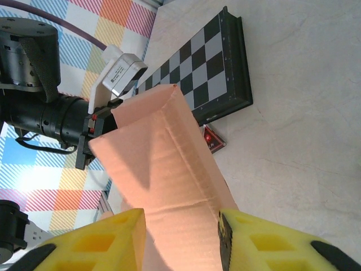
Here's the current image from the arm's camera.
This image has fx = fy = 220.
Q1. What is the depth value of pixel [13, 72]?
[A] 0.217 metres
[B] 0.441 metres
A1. A

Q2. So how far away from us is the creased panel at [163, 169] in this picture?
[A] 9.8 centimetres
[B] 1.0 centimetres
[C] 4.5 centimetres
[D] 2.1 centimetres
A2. A

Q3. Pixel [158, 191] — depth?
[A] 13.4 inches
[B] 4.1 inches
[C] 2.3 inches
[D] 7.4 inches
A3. B

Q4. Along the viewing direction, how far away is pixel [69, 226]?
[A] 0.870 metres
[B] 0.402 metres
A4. A

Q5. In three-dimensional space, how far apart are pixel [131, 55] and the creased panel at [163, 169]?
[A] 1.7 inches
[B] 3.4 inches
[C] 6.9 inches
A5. C

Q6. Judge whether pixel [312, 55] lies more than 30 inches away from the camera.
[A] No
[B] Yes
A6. A

